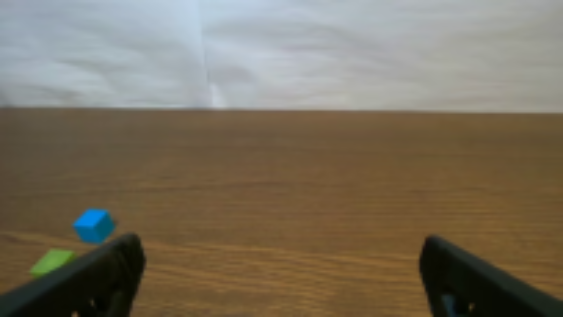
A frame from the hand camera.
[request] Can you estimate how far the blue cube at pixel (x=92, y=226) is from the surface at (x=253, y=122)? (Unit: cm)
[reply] Straight-line distance, the surface at (x=253, y=122) to the blue cube at pixel (x=92, y=226): 34.2 cm.
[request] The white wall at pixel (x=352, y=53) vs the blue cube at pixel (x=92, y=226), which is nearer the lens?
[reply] Depth-wise, of the white wall at pixel (x=352, y=53) and the blue cube at pixel (x=92, y=226), the nearer is the blue cube.
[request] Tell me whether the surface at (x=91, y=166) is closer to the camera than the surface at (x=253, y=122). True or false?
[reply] True
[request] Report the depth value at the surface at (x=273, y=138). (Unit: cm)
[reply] From the lens, the surface at (x=273, y=138) is about 52.6 cm away.
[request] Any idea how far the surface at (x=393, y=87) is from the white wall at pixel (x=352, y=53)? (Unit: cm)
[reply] The segment joining the surface at (x=393, y=87) and the white wall at pixel (x=352, y=53) has a length of 10.9 cm.
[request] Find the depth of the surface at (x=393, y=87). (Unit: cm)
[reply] From the lens, the surface at (x=393, y=87) is about 58.1 cm away.
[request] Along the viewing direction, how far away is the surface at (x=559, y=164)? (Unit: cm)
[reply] The surface at (x=559, y=164) has a depth from the camera of 42.7 cm.
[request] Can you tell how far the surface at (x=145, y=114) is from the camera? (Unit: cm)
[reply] By my estimate, the surface at (x=145, y=114) is 64.5 cm from the camera.
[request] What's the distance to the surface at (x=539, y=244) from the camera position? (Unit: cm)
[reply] Seen from the camera, the surface at (x=539, y=244) lies at a depth of 30.6 cm.
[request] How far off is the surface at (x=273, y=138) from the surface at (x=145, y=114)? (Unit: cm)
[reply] Going straight from the surface at (x=145, y=114) to the surface at (x=273, y=138) covers 32.1 cm.
